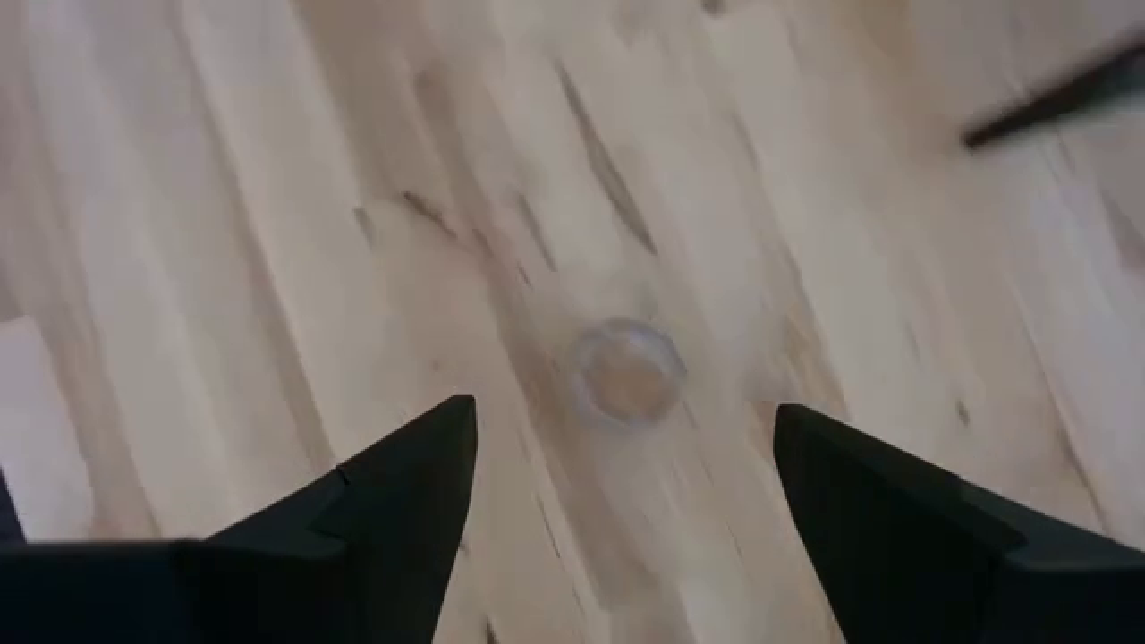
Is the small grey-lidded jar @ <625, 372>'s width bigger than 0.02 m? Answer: yes
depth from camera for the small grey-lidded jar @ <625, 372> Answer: approx. 259 mm
